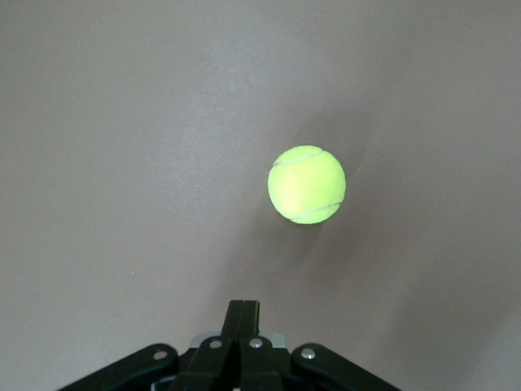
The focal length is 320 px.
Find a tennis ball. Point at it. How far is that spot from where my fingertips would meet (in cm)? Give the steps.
Where the fingertips would meet: at (243, 318), depth ≈ 16.4 cm
Tennis ball: at (306, 178), depth ≈ 24.9 cm
Forward = object depth - fingertip depth = 24.9 - 16.4 = 8.5 cm
Right of the fingertips ≈ 4.5 cm
Down from the fingertips ≈ -7.8 cm
Straight-line distance = √(forward² + right² + down²) = √(8.5² + 4.5² + (-7.8)²) = 12.4 cm
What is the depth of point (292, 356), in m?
0.11
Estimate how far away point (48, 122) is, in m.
0.29
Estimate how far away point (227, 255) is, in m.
0.30
